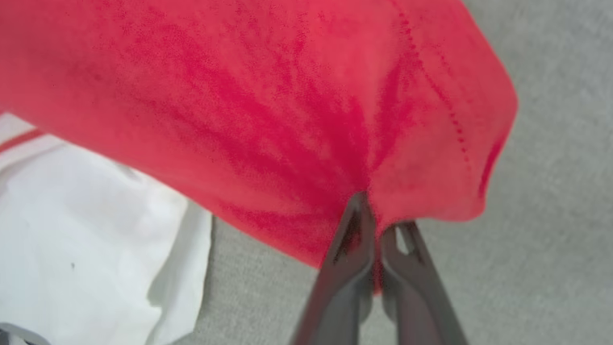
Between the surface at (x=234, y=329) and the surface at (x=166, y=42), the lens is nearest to the surface at (x=166, y=42).
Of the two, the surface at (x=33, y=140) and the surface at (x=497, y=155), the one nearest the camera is the surface at (x=497, y=155).
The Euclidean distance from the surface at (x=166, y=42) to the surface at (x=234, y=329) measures 12 centimeters.
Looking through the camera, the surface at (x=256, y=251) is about 17 centimeters away.
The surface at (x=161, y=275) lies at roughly 17 centimeters from the camera.
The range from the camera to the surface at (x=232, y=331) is 19 centimeters.
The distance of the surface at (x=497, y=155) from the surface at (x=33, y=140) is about 17 centimeters.
